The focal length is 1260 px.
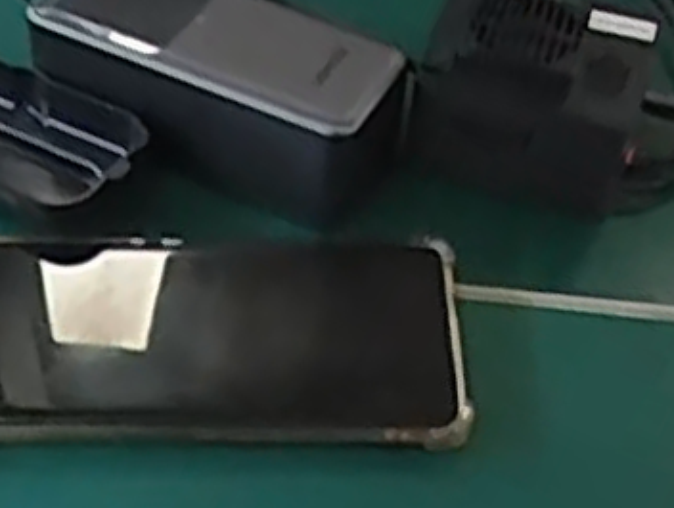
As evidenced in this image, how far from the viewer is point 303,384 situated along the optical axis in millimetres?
389

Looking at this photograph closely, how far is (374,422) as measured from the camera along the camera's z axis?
0.38 meters

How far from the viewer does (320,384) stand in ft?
1.28

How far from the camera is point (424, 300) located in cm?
41.3

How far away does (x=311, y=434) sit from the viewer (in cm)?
38.2

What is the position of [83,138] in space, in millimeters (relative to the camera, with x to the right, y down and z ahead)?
(-91, -41, 454)

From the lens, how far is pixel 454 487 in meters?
0.38

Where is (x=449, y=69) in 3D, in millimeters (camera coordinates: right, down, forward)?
(38, -63, 436)

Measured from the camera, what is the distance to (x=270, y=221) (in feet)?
1.45

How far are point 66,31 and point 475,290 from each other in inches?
6.63

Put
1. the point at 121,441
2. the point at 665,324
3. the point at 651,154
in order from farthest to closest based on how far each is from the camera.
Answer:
the point at 651,154 > the point at 665,324 > the point at 121,441

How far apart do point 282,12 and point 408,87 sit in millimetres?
52

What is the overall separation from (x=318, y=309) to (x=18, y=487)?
0.359ft

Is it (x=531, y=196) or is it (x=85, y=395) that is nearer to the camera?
(x=85, y=395)

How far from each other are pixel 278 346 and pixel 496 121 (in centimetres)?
11.3

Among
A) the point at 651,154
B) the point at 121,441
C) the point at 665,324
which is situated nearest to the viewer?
the point at 121,441

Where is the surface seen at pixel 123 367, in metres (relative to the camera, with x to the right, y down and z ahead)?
(-0.066, 0.035, 0.386)

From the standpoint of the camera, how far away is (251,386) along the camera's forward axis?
0.39 meters

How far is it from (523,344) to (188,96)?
0.460ft

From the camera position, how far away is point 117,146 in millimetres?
447

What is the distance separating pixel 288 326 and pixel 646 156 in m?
0.17

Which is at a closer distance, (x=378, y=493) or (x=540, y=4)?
(x=378, y=493)

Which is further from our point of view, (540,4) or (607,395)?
(540,4)
